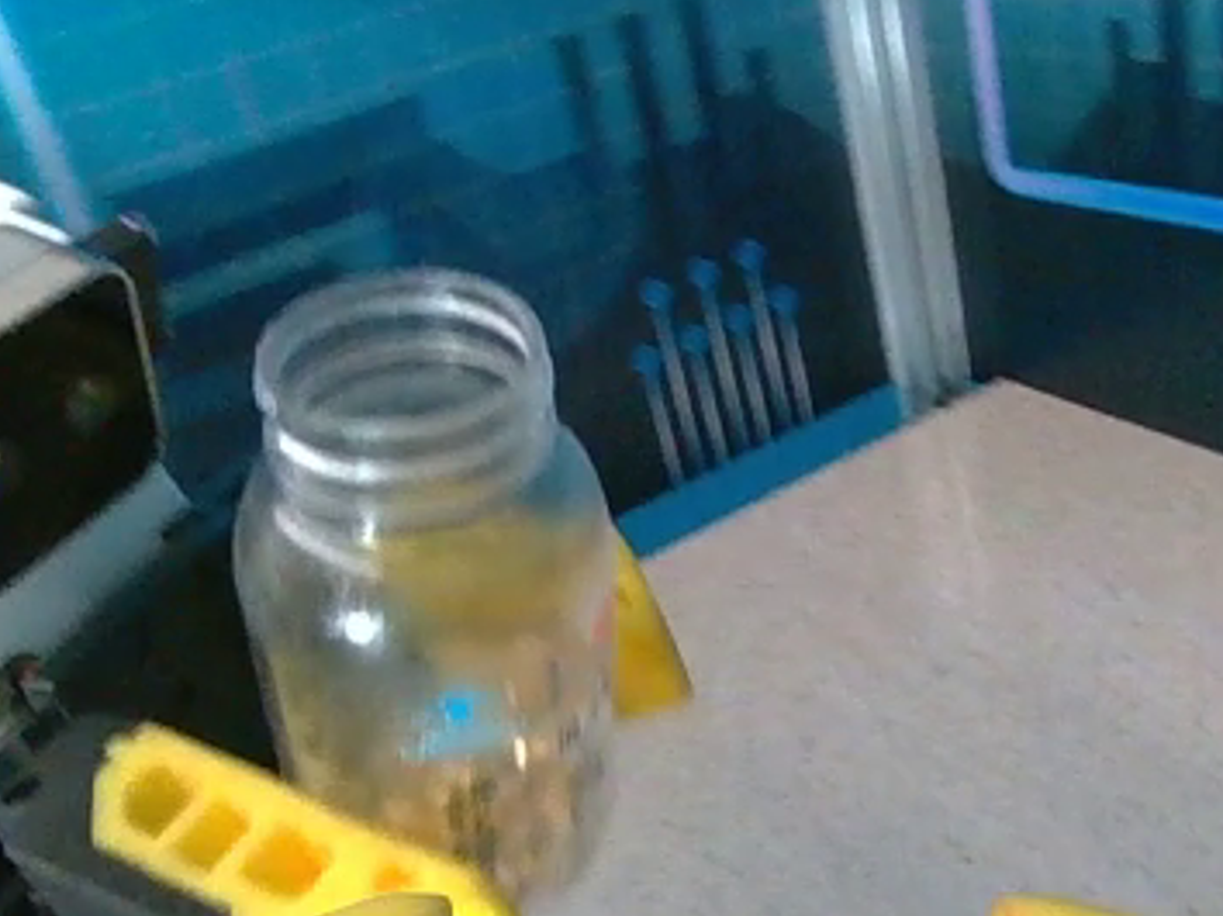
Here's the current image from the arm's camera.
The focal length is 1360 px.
Question: A rope from the camera is just long enough to reach the blue strip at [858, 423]. Would it reach the bottle at [419, 534] too?
Answer: yes

Question: In the picture, is moving to the bottle at [419, 534] from the centre a move towards or away from the right edge?
Answer: away from

Question: Along the camera's left-right direction, which way would the blue strip have to move to get closer to the bottle at [419, 534]: right or left?
Answer: left

Question: If the image were rotated by two quarter turns, would the blue strip sit on the right or left?
Answer: left

Question: If the camera may only move in a straight line, which of the bottle at [419, 534] or the blue strip is the shorter trip to bump?
Answer: the bottle

